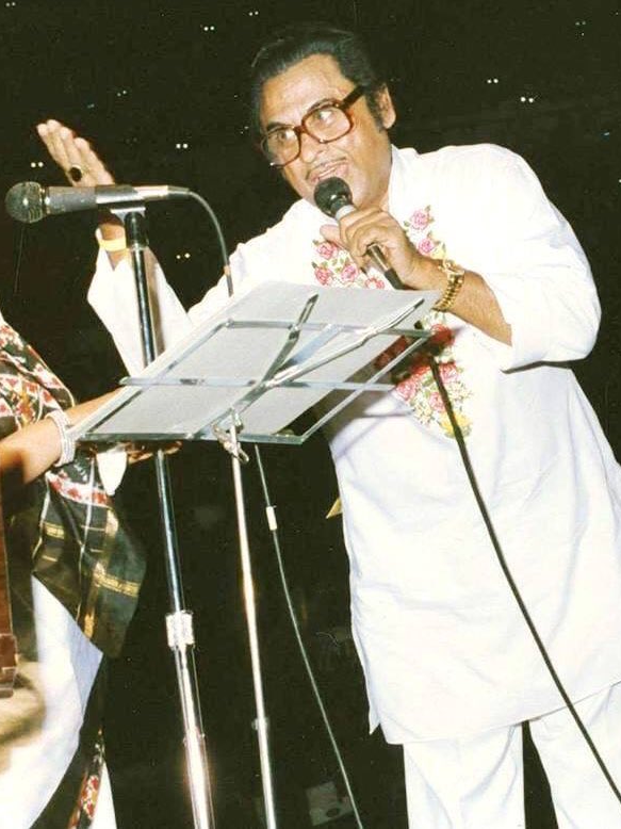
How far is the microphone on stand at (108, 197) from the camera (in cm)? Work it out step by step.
Endpoints: (5, 197), (197, 197)
Real size ≈ 36.2 cm
Apparent size = 197 − 5 = 192 px
Focal length ≈ 1120 px
Distance = focal length × real size / apparent size = 1120 × 36.2 / 192 = 211.2 cm
